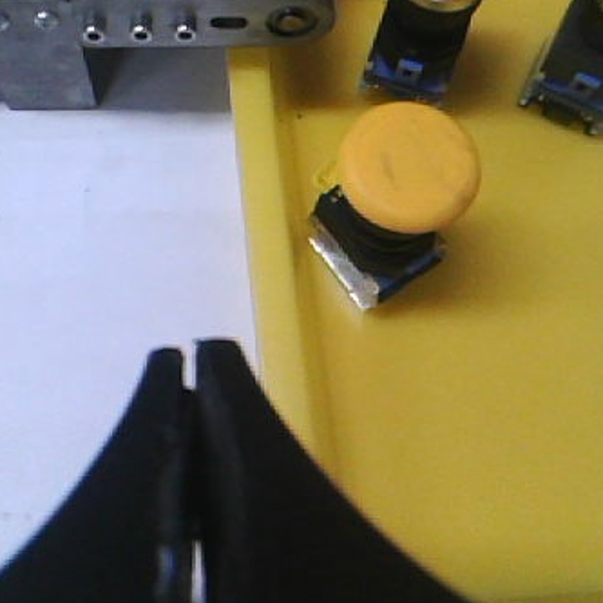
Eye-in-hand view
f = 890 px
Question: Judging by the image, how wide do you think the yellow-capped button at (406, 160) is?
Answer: around 36 mm

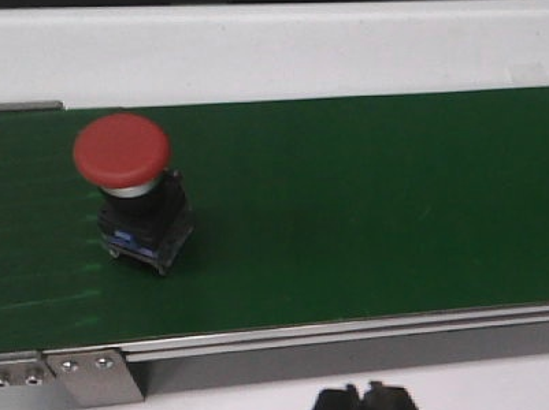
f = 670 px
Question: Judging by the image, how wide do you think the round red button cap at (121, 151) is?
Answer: around 38 mm

